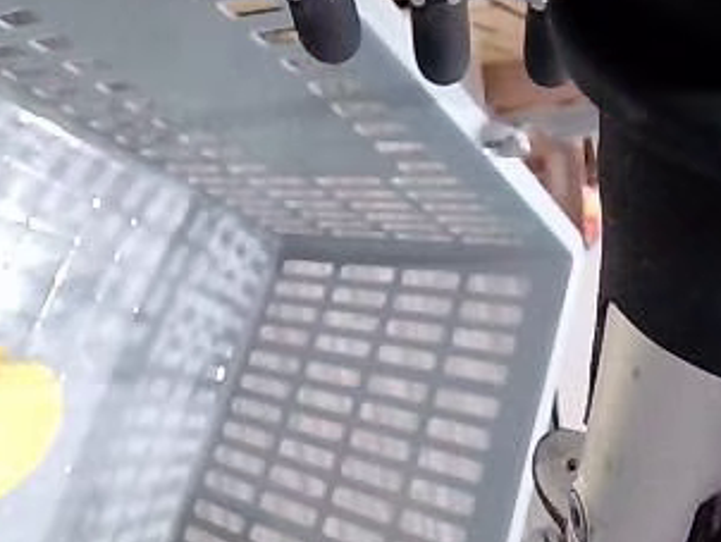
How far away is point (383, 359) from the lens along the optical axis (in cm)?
39.2

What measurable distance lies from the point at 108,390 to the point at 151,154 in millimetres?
117

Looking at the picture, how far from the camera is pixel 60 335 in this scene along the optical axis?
367 mm

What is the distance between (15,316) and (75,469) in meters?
0.080

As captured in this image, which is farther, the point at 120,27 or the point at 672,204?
the point at 120,27

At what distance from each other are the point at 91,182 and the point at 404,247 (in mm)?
153

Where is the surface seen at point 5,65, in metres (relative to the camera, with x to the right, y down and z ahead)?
(-0.137, -0.083, 0.324)

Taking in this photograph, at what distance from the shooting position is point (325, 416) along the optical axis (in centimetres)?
40.3

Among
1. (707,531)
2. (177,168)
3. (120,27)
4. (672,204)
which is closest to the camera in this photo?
(672,204)

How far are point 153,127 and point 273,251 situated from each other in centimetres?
12.4

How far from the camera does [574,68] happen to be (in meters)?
0.071

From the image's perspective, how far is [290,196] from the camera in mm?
399

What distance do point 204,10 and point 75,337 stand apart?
0.187m

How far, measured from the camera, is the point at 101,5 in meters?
0.261

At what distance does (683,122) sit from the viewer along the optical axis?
62mm

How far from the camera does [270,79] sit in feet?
0.925

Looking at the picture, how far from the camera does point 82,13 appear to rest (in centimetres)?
26.7

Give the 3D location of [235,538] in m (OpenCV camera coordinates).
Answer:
(-0.062, 0.141, 0.410)

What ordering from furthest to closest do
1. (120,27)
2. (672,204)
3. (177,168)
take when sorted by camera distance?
(177,168) > (120,27) > (672,204)

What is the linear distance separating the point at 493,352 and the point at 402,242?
88 millimetres

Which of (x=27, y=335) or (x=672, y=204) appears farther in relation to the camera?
(x=27, y=335)

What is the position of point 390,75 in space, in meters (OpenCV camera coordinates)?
(0.011, -0.069, 0.256)
